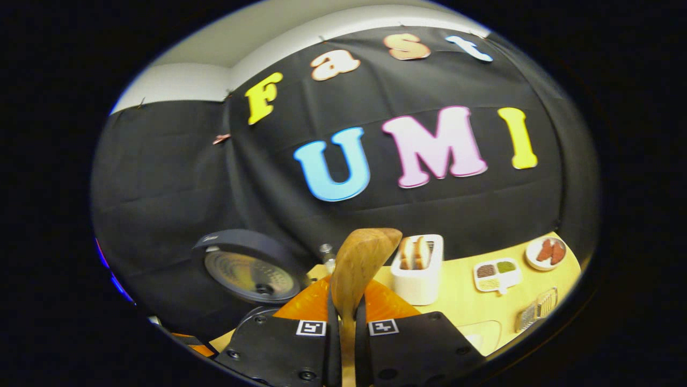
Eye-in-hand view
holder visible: Yep
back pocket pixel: Not in frame
